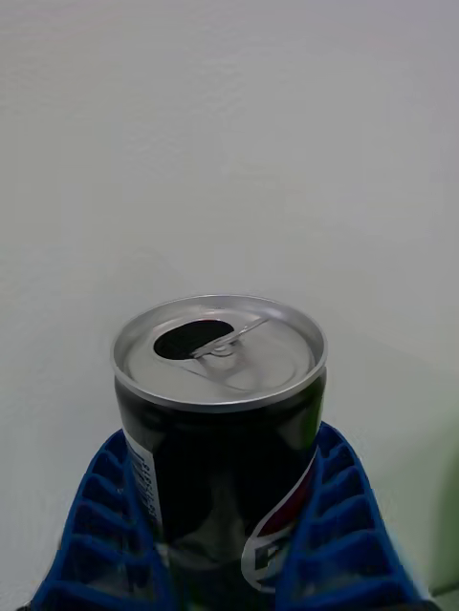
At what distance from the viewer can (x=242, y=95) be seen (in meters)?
0.16

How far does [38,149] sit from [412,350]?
228 mm

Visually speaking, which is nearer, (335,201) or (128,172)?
(128,172)

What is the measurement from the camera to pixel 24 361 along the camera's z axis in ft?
0.61

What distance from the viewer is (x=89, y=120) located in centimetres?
15.1

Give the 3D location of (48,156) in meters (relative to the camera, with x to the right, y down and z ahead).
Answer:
(-0.074, -0.062, 0.153)

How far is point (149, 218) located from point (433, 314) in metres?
0.17

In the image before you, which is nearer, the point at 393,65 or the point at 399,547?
the point at 393,65

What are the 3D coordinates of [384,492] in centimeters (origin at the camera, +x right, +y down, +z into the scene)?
(11.9, 14.1, 28.3)

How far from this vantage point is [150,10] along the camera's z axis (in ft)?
0.46

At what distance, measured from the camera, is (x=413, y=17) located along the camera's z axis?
160mm

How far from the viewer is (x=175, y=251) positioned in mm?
180

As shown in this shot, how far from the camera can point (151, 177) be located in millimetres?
164

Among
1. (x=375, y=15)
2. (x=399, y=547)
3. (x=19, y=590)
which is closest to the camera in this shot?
(x=375, y=15)

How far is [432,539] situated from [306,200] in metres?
0.32

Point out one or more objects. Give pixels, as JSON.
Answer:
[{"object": "can", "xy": [220, 430]}]

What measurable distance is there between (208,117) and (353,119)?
67 millimetres

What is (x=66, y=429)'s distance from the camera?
0.678 ft
